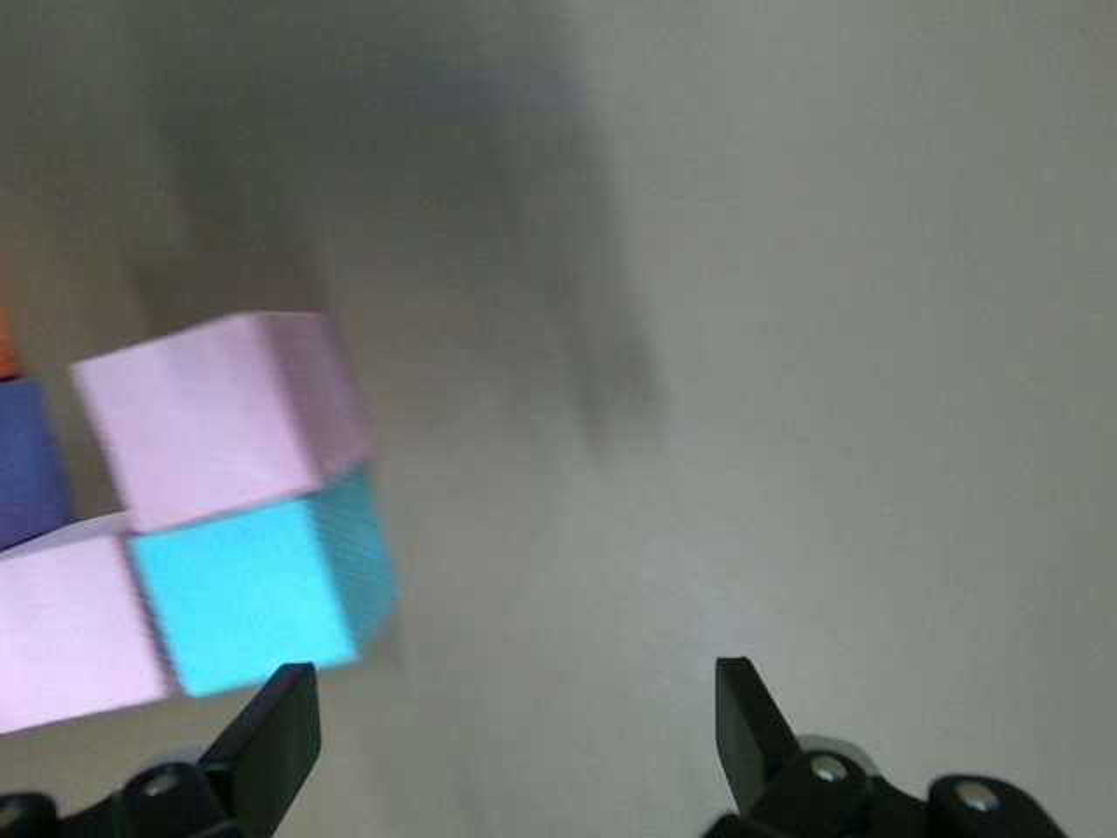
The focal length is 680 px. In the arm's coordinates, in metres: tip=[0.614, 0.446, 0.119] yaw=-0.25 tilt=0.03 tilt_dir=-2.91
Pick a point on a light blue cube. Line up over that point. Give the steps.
Light blue cube: at (253, 603)
Where the gripper would land: (540, 529)
Error right in the image ≈ -0.088 m
Error up in the image ≈ -0.004 m
Image right, in the arm's axes = (cos(yaw), sin(yaw)) = (cos(-0.25), sin(-0.25)) = (0.969, -0.247)
Image up, in the arm's axes = (-sin(yaw), cos(yaw)) = (0.247, 0.969)
Move = error right × image right + error up × image up = -0.088 × (0.969, -0.247) + (-0.004) × (0.247, 0.969) = (-0.086, 0.018) m
New position = tip + move = (0.614, 0.446) + (-0.086, 0.018) = (0.528, 0.464) m
Distance to move = √((-0.086)² + 0.018²) = 0.088 m
Already lined up (within 0.02 m)? 0.088 ≥ 0.02, so no
